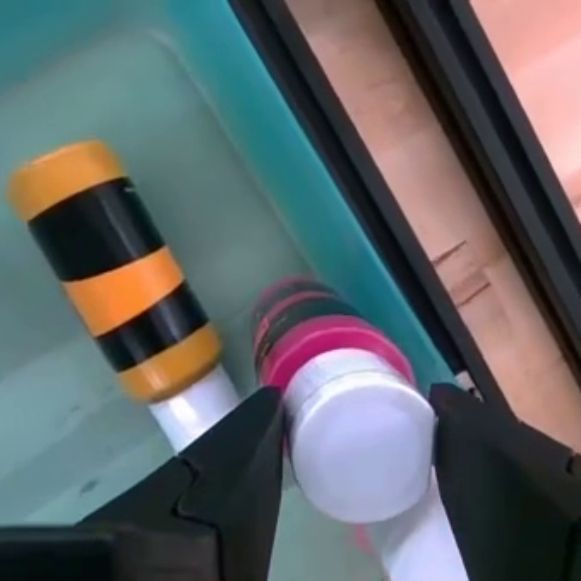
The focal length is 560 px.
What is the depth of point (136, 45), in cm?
18.5
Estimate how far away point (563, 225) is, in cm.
20.4
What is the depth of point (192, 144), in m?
0.19
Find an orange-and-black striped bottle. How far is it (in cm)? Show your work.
Position in the image: (71, 191)
Edge pixels: (83, 319), (176, 263)
Apparent size = √((176 - 83)² + (319 - 263)²) = 109 px
Physical size ≈ 3.2 cm
Depth = focal length · physical size / apparent size = 560 · 3.2 / 109 = 16.4 cm
